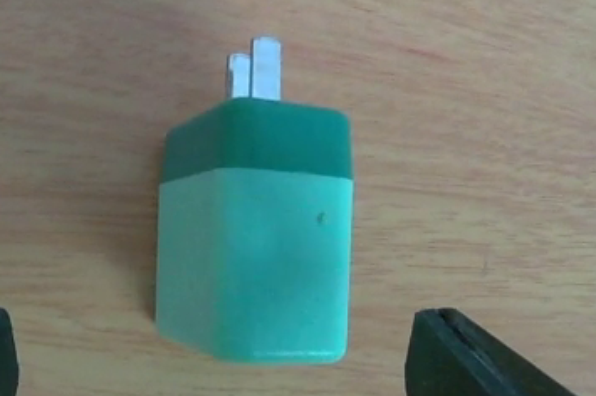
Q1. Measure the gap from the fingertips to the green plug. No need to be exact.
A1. Approximately 2 cm

